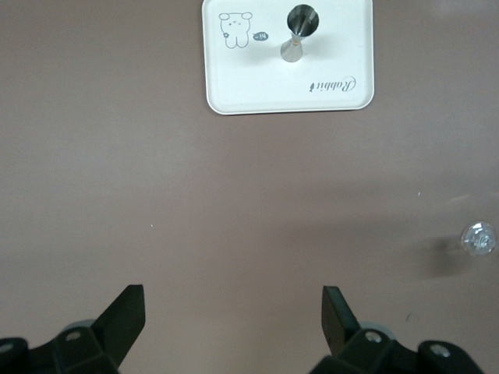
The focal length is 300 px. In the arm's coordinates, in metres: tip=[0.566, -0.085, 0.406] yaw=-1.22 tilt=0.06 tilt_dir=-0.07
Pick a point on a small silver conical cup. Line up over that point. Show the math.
Small silver conical cup: at (302, 19)
Where the gripper would land: (242, 215)
Gap right in the image ≈ 0.095 m
Gap up in the image ≈ 0.300 m
Image right, in the arm's axes = (cos(yaw), sin(yaw)) = (cos(-1.22), sin(-1.22)) = (0.344, -0.939)
Image up, in the arm's axes = (-sin(yaw), cos(yaw)) = (0.939, 0.344)
Move = gap right · image right + gap up · image up = 0.095 · (0.344, -0.939) + 0.300 · (0.939, 0.344) = (0.314, 0.014) m
Target = tip + move = (0.566, -0.085) + (0.314, 0.014) = (0.880, -0.071) m
Length of the move = √(0.314² + 0.014²) = 0.314 m
Lined up before the move (within 0.02 m)? 0.314 ≥ 0.02, so no
